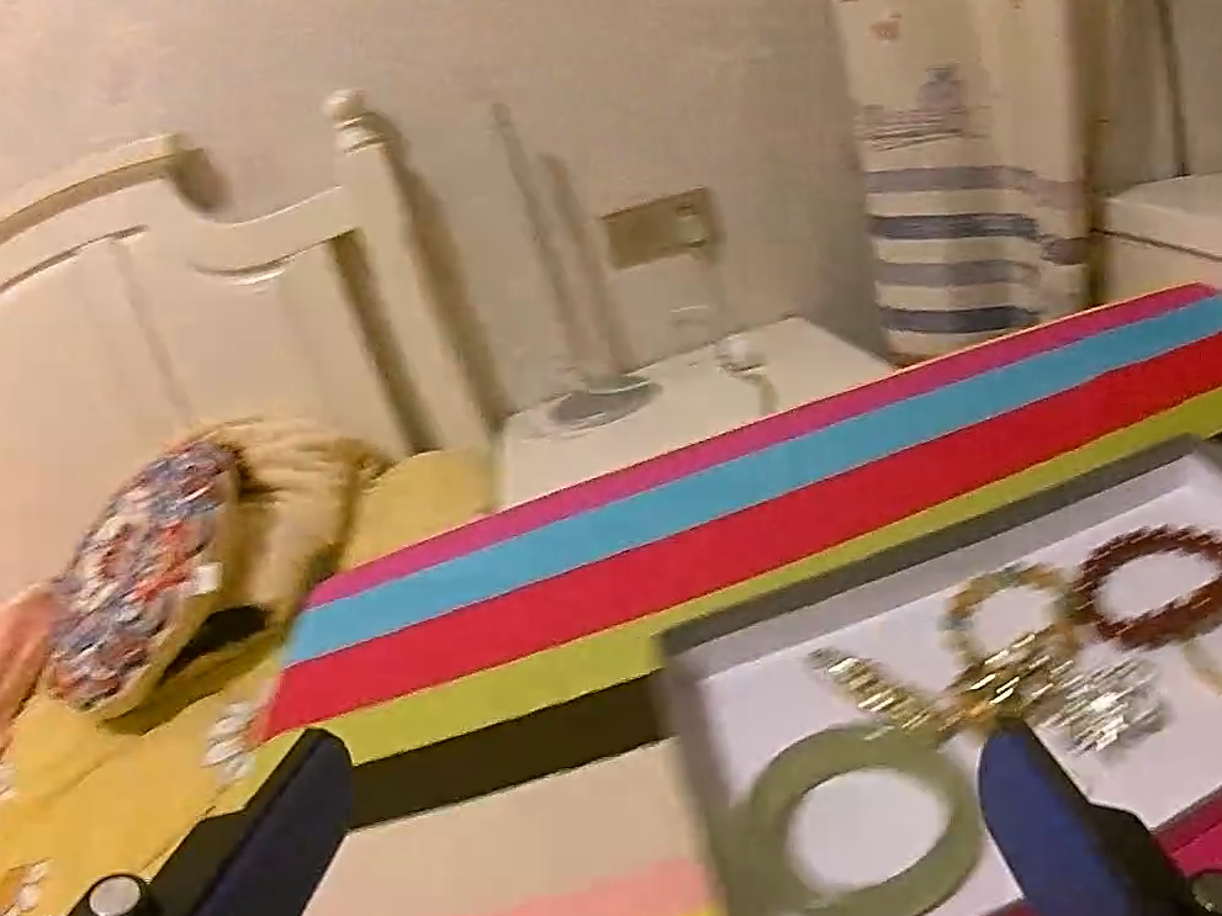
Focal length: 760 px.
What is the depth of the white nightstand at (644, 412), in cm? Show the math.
Physical size ≈ 51.1 cm
Endpoints: (500, 463), (846, 342)
Size in the image = √((846 − 500)² + (463 − 342)²) = 367 px
Distance from the camera = focal length × physical size / size in the image = 760 × 51.1 / 367 = 105.8 cm
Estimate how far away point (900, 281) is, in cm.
91.8
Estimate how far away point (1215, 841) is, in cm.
18.5
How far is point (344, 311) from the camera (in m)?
1.017
